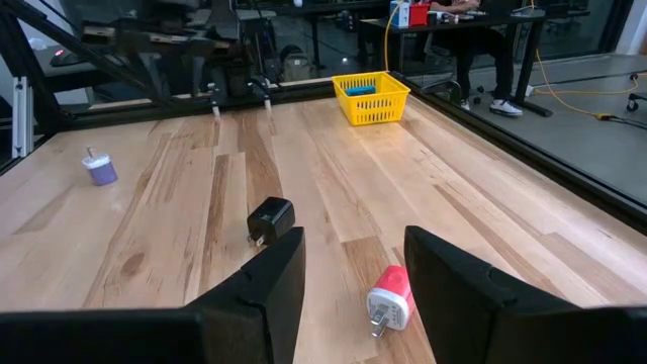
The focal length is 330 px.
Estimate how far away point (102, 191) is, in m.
0.45
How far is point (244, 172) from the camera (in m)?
0.47
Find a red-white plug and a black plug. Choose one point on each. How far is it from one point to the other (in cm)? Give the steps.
Red-white plug: at (389, 299), depth ≈ 22.0 cm
Black plug: at (270, 220), depth ≈ 30.8 cm
Difference in the image plane ≈ 10.5 cm
Depth difference = 30.8 - 22.0 = 8.8 cm
Distance = √(difference in the image plane² + depth difference²) = √(10.5² + 8.8²) = 13.7 cm
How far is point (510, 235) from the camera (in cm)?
31.6
